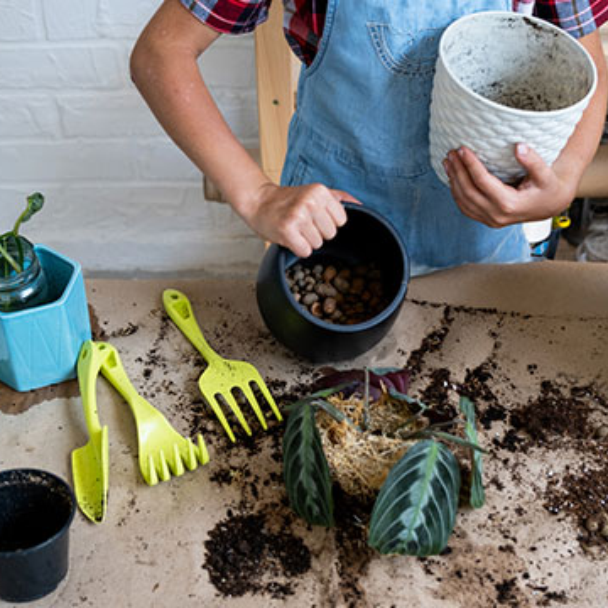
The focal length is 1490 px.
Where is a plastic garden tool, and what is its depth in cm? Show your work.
Location: (97, 439)
Edge pixels: (90, 340), (95, 522)
Span in the image = √((95 - 90)² + (522 - 340)²) = 182 px
Actual span ≈ 16.9 cm
Depth = focal length × actual span / span in the image = 1490 × 16.9 / 182 = 138.4 cm
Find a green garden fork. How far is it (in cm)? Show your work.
Location: (220, 369)
Edge pixels: (164, 291), (264, 428)
Span in the image = √((264 - 164)² + (428 - 291)²) = 170 px
Actual span ≈ 16.7 cm
Depth = focal length × actual span / span in the image = 1490 × 16.7 / 170 = 146.4 cm
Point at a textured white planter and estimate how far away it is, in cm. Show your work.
Location: (507, 90)
Edge pixels: (429, 142), (578, 43)
Span in the image = √((578 - 429)² + (142 - 43)²) = 179 px
Actual span ≈ 17.1 cm
Depth = focal length × actual span / span in the image = 1490 × 17.1 / 179 = 142.3 cm
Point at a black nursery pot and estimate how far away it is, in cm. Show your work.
Location: (348, 252)
Edge pixels: (277, 340), (397, 235)
Span in the image = √((397 - 277)² + (340 - 235)²) = 159 px
Actual span ≈ 15.5 cm
Depth = focal length × actual span / span in the image = 1490 × 15.5 / 159 = 145.3 cm
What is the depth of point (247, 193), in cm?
149.0
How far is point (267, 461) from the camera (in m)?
1.400
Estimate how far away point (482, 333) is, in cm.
154.3
